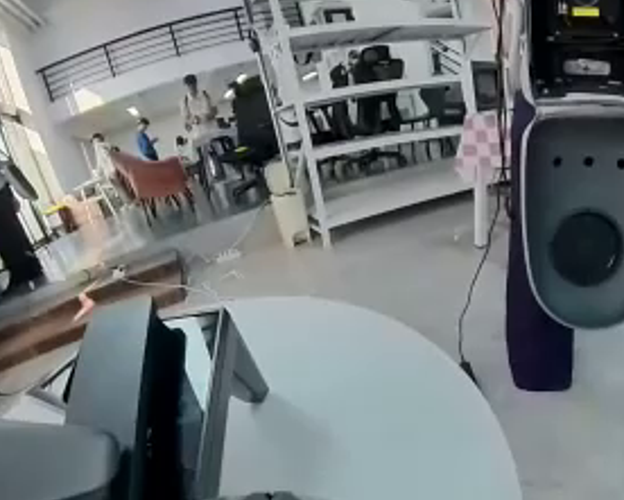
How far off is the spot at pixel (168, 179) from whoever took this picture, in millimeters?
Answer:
I'd estimate 3400 millimeters.
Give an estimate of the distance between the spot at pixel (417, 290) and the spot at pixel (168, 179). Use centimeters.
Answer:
Close to 277.8 centimeters.
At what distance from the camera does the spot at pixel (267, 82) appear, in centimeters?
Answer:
Estimated at 256.3 centimeters.
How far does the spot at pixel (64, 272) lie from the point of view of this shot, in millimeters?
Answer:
2586 millimeters.
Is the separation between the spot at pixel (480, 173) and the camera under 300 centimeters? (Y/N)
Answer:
Y
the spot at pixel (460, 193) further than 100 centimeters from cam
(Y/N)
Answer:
Y
